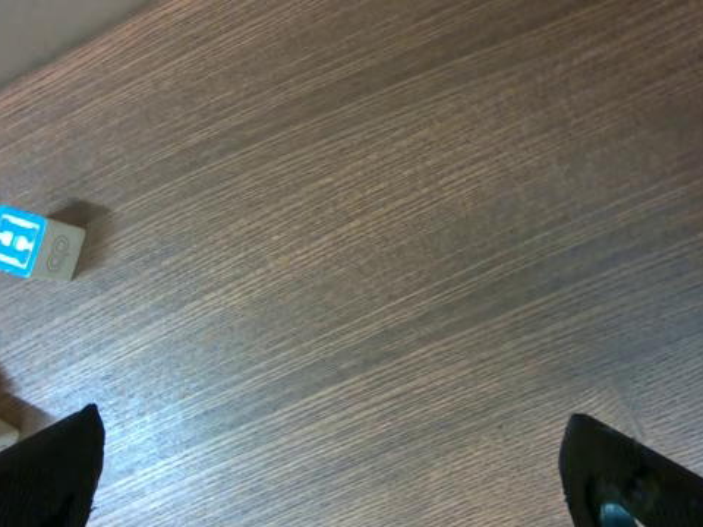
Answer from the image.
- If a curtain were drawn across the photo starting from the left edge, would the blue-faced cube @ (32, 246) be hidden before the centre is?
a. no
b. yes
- b. yes
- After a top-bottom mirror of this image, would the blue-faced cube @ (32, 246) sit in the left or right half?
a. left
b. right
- a. left
